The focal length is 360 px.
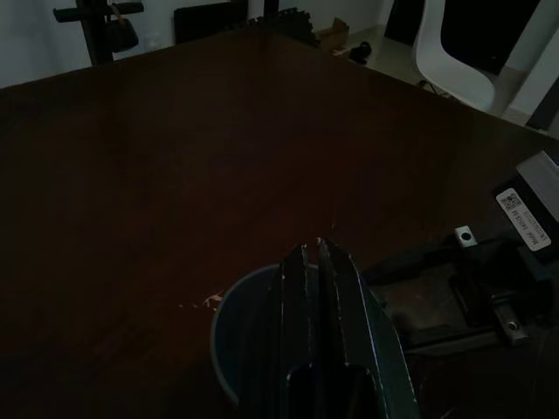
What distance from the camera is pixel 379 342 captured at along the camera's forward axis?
6.9 cm

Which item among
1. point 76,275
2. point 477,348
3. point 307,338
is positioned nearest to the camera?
point 307,338

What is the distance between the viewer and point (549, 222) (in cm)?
16.0

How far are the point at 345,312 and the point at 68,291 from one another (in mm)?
218

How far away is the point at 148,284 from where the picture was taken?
23.8 centimetres

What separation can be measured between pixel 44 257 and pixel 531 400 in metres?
0.33

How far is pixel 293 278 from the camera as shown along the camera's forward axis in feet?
0.29

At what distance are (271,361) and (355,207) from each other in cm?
26.3

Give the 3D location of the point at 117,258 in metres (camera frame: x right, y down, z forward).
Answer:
(-0.115, 0.036, 0.251)

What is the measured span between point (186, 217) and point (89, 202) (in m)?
0.08

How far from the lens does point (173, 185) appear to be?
1.035 feet

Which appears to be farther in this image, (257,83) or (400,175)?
(257,83)

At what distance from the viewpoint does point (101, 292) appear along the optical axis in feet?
0.75

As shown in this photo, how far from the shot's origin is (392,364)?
0.07 meters

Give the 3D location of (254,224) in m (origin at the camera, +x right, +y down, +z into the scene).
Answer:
(-0.020, 0.013, 0.290)

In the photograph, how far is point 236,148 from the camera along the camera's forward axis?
1.215 ft

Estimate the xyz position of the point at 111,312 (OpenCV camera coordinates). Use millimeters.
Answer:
(-105, 65, 220)

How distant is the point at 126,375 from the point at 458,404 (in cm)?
19.0

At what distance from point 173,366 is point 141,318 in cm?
3.9

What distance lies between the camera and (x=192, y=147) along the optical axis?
36.3 cm

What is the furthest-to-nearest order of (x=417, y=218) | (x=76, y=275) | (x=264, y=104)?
1. (x=264, y=104)
2. (x=417, y=218)
3. (x=76, y=275)

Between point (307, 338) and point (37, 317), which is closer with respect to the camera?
point (307, 338)

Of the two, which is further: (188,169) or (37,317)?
(188,169)
